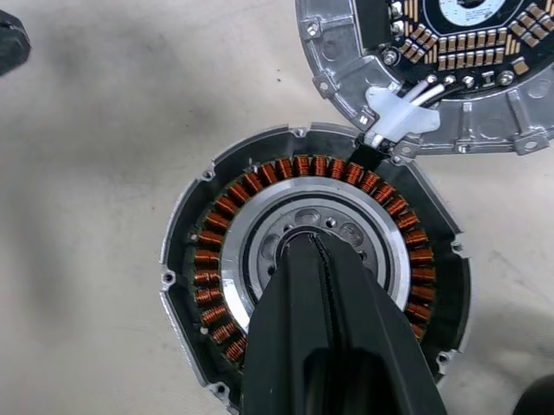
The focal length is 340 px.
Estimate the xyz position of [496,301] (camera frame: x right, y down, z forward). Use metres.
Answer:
(0.087, 0.037, 0.132)

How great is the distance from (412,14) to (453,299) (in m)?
0.09

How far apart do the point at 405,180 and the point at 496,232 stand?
5.6 cm

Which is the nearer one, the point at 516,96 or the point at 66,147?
the point at 516,96

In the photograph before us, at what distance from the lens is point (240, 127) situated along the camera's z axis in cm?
14.9

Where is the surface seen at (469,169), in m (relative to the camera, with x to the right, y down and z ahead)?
(0.086, -0.017, 0.150)

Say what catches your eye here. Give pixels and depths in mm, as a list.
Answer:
- motor housing [211, 258]: 108 mm

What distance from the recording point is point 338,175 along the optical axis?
120 mm

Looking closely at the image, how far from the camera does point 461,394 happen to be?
4.77 inches

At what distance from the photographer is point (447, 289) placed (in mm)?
107

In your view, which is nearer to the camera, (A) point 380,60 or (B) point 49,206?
(A) point 380,60

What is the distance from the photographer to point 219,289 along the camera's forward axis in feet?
0.34

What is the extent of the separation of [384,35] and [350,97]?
0.066 feet

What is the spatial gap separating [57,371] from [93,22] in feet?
0.50

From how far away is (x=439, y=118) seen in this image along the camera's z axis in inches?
4.10

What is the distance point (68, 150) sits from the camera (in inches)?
5.53

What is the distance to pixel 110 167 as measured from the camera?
0.14 metres
